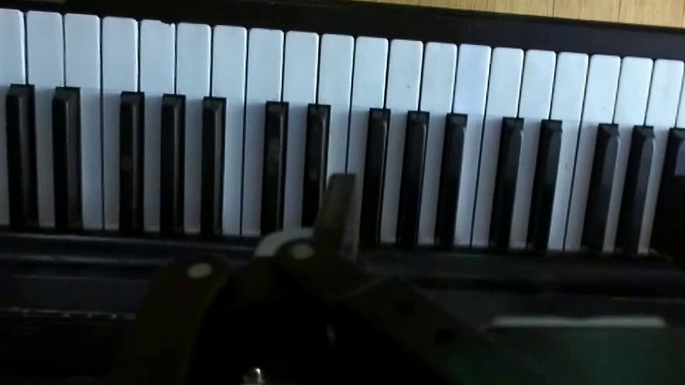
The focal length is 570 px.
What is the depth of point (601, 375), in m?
0.085
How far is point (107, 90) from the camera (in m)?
0.379
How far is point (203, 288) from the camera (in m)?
0.102
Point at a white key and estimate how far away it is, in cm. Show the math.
Position in the image: (439, 52)
Edges: (421, 244), (442, 43)
Span in pixels = sqrt((442 - 421)^2 + (244 - 43)^2) = 202 px
Actual span ≈ 14.5 cm
Distance = focal length * actual span / span in pixels = 570 * 14.5 / 202 = 40.9 cm
